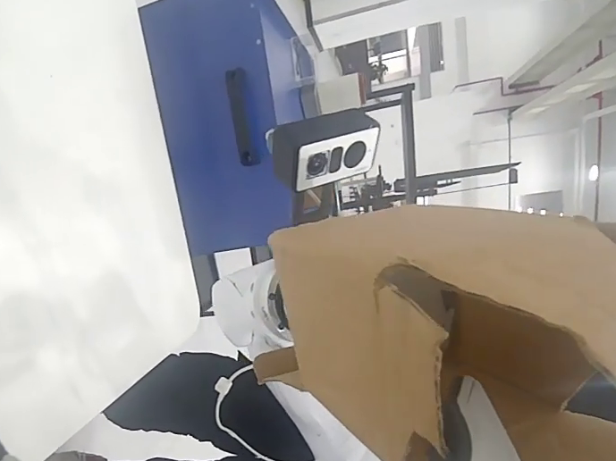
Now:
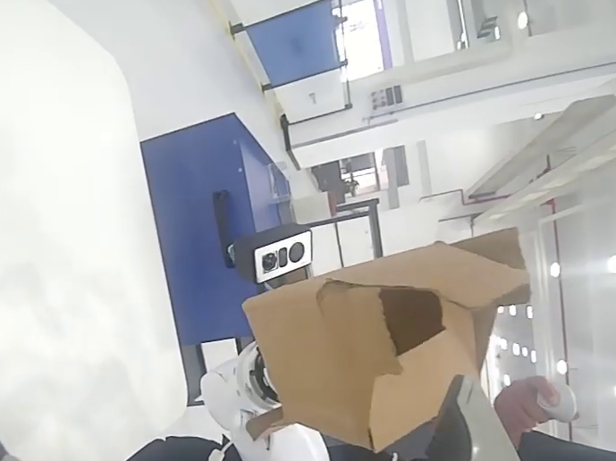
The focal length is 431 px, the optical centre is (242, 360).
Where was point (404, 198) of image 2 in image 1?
[437, 86]
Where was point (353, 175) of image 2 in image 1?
[382, 58]
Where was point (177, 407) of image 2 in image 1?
[189, 323]
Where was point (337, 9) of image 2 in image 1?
out of view
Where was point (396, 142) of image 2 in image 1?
[432, 18]
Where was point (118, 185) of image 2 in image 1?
[112, 61]
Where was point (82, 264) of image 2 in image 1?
[73, 160]
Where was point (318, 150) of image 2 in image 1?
[344, 27]
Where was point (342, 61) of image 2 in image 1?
out of view
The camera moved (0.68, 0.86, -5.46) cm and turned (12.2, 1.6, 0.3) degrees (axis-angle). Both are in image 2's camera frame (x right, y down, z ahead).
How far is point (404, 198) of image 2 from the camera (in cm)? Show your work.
In image 1: (437, 86)
Lens distortion: too large to triangulate
Depth ≈ 677.8 cm
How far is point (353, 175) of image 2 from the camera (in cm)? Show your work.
In image 1: (382, 58)
Lens distortion: too large to triangulate
Depth ≈ 669.1 cm
